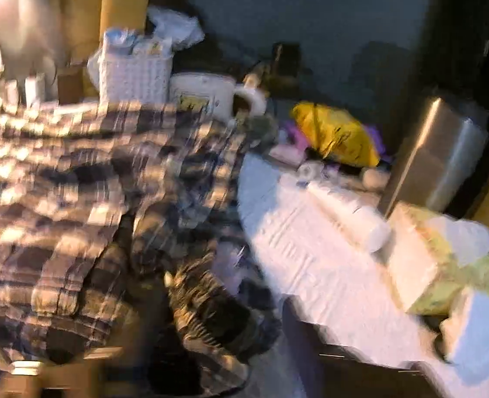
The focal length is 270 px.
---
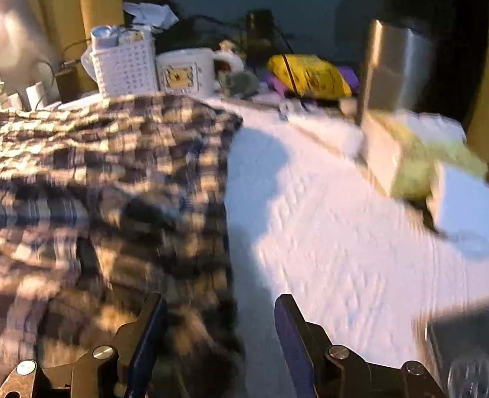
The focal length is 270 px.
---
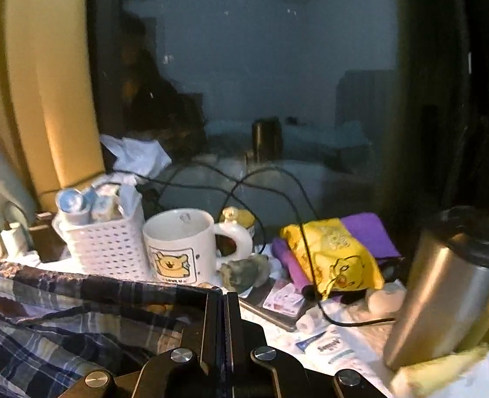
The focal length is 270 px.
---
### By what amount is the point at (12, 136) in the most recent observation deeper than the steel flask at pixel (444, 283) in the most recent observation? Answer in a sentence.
Depth-wise, the point at (12, 136) in the most recent observation exceeds the steel flask at pixel (444, 283) in the most recent observation by 0.127 m.

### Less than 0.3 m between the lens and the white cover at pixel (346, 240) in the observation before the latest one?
yep

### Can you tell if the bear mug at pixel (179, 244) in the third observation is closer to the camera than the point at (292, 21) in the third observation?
yep

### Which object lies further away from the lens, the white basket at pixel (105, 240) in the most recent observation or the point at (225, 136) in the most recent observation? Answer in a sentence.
Of the white basket at pixel (105, 240) in the most recent observation and the point at (225, 136) in the most recent observation, the one farther from the camera is the point at (225, 136) in the most recent observation.

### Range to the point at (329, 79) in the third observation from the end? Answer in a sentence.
Seen from the camera, the point at (329, 79) in the third observation from the end lies at a depth of 0.514 m.

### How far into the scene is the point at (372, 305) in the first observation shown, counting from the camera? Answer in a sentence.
From where the picture was taken, the point at (372, 305) in the first observation shown is about 0.173 m away.

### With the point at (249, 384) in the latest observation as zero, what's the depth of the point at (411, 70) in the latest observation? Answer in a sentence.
From the viewpoint, the point at (411, 70) in the latest observation is farther than the point at (249, 384) in the latest observation by approximately 0.402 m.

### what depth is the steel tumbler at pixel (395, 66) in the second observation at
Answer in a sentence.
The steel tumbler at pixel (395, 66) in the second observation appears at a camera distance of 0.227 m.

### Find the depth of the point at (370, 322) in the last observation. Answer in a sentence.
The camera is separated from the point at (370, 322) in the last observation by 0.258 m.

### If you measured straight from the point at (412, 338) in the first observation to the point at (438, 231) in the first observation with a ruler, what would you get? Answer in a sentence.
distance from the point at (412, 338) in the first observation to the point at (438, 231) in the first observation is roughly 0.084 m

